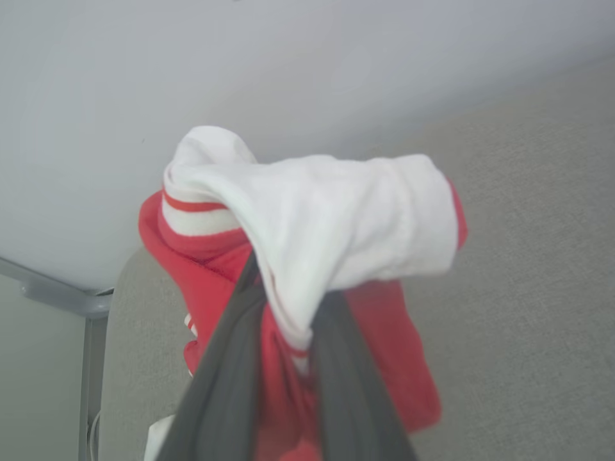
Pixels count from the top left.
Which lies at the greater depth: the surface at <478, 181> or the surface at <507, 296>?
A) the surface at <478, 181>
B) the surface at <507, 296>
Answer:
A)
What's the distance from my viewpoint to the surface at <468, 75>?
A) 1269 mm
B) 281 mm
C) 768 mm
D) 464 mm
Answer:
D)
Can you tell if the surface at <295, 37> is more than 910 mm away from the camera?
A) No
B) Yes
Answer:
A)
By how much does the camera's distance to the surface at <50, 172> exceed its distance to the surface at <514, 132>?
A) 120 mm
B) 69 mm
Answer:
A)
